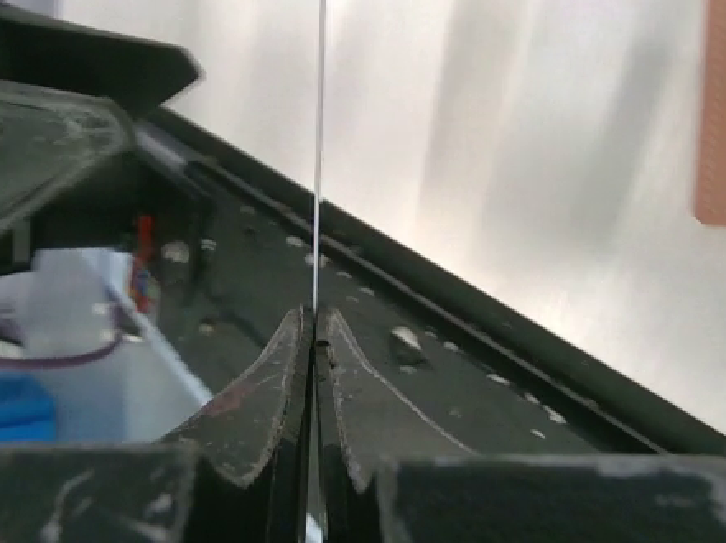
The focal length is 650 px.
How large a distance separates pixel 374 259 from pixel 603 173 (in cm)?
10.5

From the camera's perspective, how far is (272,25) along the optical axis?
1.029ft

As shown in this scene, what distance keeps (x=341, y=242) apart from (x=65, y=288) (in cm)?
39.8

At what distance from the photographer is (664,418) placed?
186 mm

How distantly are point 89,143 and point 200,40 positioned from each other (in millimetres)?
231

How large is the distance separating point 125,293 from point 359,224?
255 mm

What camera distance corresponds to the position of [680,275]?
17.8 centimetres

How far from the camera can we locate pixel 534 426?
21.5 cm

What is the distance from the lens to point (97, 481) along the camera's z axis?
0.032 m

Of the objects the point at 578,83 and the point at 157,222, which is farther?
the point at 157,222

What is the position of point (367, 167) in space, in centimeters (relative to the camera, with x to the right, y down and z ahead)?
(0.2, -4.4, 26.9)

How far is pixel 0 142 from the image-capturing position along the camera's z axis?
0.164 m

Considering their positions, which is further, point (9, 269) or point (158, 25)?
point (158, 25)

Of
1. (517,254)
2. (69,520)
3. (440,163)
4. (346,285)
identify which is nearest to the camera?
(69,520)

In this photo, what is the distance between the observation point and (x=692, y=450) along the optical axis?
7.12 inches

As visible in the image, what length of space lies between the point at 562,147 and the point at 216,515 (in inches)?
7.38

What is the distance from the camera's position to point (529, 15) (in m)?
0.206

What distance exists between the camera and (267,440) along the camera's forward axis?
7.7 cm

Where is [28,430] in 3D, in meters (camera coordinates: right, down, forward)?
(-0.309, 0.147, 0.586)

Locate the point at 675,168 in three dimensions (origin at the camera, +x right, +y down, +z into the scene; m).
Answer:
(0.085, -0.028, 0.177)

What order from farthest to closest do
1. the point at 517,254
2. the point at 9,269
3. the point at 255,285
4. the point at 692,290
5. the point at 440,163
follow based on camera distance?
the point at 9,269 > the point at 255,285 > the point at 440,163 > the point at 517,254 > the point at 692,290

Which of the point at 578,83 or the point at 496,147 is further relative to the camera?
the point at 496,147

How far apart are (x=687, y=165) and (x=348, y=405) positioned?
0.428 feet
